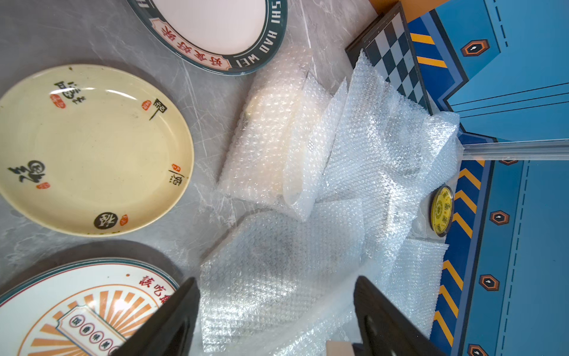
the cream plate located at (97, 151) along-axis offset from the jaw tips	12 centimeters.
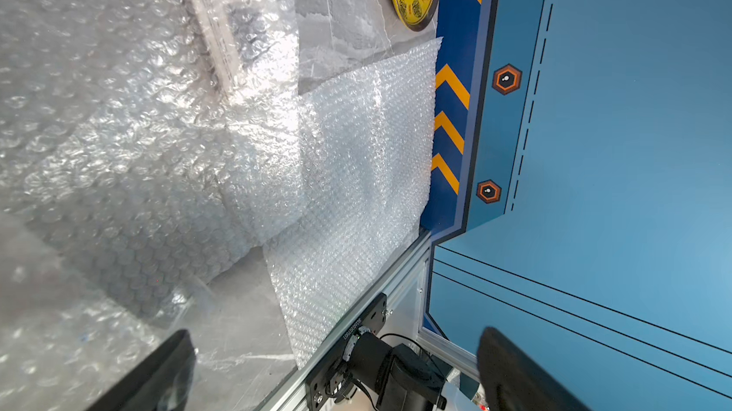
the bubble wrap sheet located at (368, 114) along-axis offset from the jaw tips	30 centimeters.
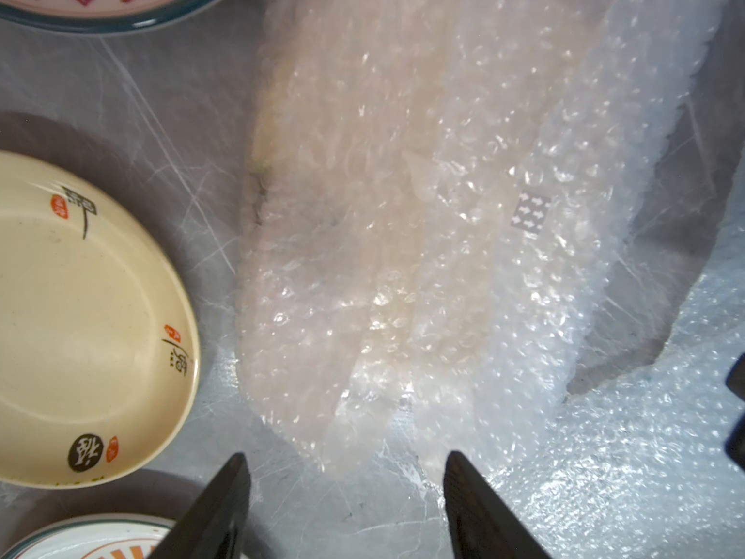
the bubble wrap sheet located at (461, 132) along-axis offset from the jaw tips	10 centimeters.
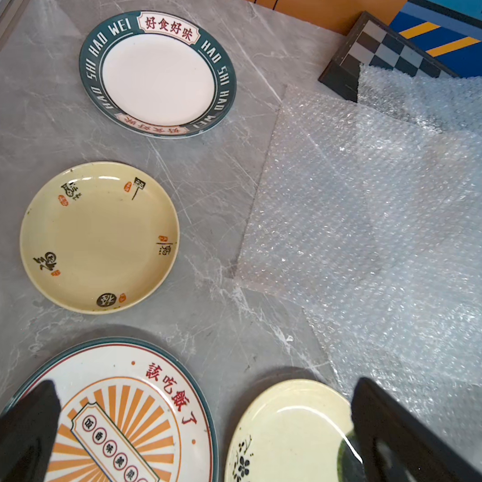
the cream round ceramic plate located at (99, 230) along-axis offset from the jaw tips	22 centimeters.
